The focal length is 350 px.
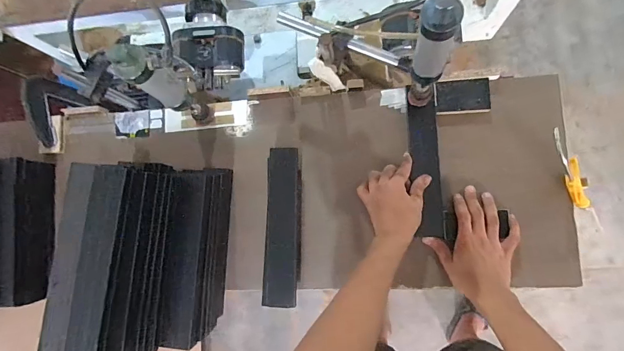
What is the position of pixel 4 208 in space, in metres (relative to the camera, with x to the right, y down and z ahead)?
(-0.601, 0.065, 0.681)

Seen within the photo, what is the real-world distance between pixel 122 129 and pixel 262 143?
31.9 cm

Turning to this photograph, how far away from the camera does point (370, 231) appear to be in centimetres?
66.2

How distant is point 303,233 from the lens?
68.0 centimetres

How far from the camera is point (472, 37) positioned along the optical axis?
3.344 ft

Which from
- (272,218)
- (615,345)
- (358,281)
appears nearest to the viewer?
(358,281)

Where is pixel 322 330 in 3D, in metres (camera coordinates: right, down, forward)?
(0.013, 0.186, 0.418)

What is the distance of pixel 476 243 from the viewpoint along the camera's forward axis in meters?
0.591

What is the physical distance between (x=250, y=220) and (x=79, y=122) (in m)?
0.477

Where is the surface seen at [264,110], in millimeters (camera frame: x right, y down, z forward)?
(-96, -133, 710)

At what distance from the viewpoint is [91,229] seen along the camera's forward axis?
0.492 m

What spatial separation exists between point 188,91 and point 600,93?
1.652 metres

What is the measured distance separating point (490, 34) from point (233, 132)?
2.622ft

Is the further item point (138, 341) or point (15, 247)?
point (15, 247)

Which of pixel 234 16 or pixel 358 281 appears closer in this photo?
pixel 358 281

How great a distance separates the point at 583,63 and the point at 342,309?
63.76 inches

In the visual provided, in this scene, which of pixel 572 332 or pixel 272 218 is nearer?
pixel 272 218

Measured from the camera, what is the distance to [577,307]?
134.0cm

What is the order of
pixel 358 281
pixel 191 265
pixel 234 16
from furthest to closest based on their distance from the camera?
pixel 234 16, pixel 191 265, pixel 358 281

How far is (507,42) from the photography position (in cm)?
149.3

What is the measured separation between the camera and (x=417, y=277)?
0.644m

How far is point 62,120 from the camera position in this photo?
793mm

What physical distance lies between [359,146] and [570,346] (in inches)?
51.31
